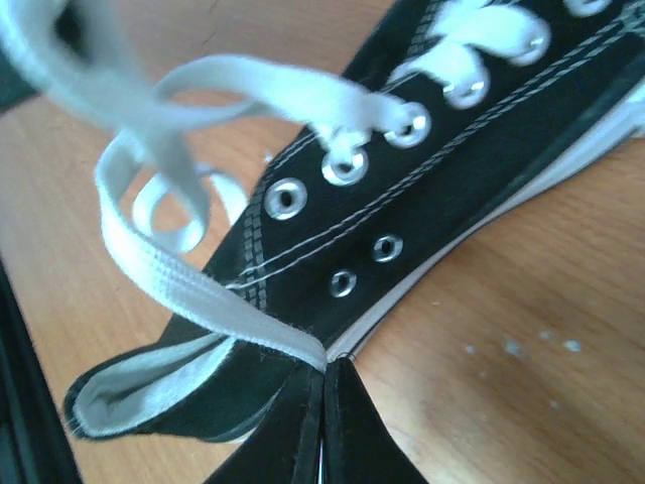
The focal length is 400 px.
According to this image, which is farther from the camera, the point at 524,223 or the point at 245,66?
the point at 524,223

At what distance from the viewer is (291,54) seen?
19.9 cm

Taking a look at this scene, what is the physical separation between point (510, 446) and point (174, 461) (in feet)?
0.482

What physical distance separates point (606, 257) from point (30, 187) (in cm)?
41.8

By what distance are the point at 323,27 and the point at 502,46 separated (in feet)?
0.417

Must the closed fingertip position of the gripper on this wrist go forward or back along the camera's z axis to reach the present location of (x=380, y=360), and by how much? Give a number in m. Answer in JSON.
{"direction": "forward", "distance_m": 0.043}

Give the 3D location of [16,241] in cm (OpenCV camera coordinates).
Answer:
(-26.5, 0.0, 33.8)

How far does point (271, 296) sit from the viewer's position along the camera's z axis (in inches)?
4.00

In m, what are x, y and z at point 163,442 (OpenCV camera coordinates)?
(-0.076, 0.096, 0.187)

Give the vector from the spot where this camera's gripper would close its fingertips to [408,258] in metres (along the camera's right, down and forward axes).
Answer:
(0.023, -0.029, 0.014)

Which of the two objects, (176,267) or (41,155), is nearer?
(176,267)

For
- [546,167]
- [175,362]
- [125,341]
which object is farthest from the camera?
[125,341]

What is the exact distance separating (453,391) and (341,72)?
140 millimetres

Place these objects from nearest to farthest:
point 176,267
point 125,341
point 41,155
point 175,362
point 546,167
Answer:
point 176,267 < point 546,167 < point 175,362 < point 125,341 < point 41,155

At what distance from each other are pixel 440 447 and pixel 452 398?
1.5 cm

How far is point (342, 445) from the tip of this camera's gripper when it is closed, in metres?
0.038

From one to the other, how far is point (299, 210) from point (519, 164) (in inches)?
2.22

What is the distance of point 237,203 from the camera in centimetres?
19.3

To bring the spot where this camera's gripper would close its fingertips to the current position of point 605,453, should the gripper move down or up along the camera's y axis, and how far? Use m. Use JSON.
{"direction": "down", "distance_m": 0.021}

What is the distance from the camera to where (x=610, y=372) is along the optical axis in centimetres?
10.4

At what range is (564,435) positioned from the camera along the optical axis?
4.17 inches

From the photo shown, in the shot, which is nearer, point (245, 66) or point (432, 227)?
point (245, 66)

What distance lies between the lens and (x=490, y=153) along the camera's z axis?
10.0 cm

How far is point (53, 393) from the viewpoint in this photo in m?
0.249

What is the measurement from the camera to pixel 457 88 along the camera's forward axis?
9.0 centimetres

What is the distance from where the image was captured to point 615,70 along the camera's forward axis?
0.090 m

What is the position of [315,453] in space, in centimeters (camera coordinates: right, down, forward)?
(-0.1, 3.3, 6.0)
